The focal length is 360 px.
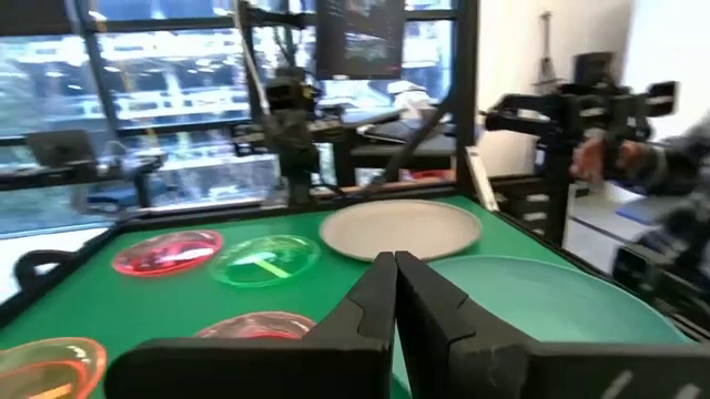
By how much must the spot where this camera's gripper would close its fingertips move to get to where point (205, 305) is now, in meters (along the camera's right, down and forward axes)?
(-0.193, 0.103, 0.319)

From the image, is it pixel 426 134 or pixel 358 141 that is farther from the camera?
pixel 358 141

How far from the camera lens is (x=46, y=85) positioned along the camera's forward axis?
95.75 inches

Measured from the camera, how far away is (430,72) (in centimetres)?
291.5

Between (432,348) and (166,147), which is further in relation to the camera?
(166,147)

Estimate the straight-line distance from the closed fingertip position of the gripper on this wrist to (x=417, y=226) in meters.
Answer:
0.51

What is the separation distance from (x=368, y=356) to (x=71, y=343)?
1.504 feet

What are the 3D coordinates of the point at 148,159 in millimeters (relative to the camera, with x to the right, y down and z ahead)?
(-1236, -262, 2098)

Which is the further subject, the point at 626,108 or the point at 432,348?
the point at 626,108

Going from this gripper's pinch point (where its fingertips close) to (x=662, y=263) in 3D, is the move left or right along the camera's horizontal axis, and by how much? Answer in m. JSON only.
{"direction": "right", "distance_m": 0.315}

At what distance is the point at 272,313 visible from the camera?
383mm

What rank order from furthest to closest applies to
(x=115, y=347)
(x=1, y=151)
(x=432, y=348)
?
(x=1, y=151)
(x=115, y=347)
(x=432, y=348)

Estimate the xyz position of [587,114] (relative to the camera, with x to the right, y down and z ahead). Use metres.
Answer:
(0.439, -0.170, 0.681)

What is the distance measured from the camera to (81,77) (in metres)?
2.45

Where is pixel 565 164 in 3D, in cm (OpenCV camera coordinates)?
(45.8, -8.6, 79.0)

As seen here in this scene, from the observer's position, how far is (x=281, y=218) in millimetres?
719

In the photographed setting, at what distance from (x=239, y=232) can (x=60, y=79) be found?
8.868 feet

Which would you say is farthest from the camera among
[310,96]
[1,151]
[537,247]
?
[1,151]

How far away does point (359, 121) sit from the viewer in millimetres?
1133

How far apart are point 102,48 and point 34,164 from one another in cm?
113.4

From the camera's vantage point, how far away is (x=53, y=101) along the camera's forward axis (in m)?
2.46

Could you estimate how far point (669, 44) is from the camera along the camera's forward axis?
2163mm

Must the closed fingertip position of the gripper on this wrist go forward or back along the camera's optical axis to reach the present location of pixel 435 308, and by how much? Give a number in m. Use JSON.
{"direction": "back", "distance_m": 0.040}

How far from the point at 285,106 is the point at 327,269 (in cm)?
27.4

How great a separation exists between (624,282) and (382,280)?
0.45 meters

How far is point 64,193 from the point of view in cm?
271.3

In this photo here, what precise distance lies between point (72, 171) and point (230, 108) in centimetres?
122.4
